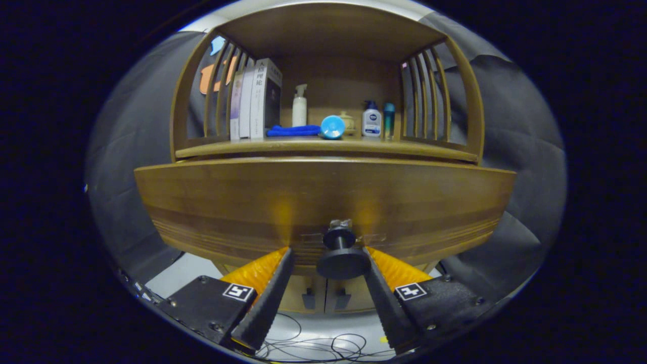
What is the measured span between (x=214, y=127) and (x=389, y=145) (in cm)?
37.5

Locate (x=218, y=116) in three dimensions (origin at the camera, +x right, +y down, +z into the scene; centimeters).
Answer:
(-26.6, -19.0, 29.1)

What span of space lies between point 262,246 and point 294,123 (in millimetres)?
420

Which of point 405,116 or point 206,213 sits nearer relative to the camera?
point 206,213

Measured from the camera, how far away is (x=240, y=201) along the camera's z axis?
12.7 centimetres

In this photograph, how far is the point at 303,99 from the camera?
429mm

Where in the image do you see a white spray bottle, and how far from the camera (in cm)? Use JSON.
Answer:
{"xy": [299, 107], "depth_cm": 43.4}

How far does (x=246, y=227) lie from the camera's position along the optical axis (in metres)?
0.137

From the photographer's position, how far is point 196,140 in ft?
0.754

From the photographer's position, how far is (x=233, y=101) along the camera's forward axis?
0.320 meters

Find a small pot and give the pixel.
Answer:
[346,122]

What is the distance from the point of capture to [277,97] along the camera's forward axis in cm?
43.1

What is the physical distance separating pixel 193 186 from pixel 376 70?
64.8 centimetres

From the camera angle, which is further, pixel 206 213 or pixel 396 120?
pixel 396 120

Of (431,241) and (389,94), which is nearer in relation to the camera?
(431,241)

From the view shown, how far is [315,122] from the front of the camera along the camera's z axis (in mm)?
500

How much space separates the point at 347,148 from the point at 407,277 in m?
0.162

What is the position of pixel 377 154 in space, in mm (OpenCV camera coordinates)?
(60, -41, 187)

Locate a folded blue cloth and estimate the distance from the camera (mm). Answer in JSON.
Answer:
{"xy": [293, 130], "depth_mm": 375}

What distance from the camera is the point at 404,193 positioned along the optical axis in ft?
0.409
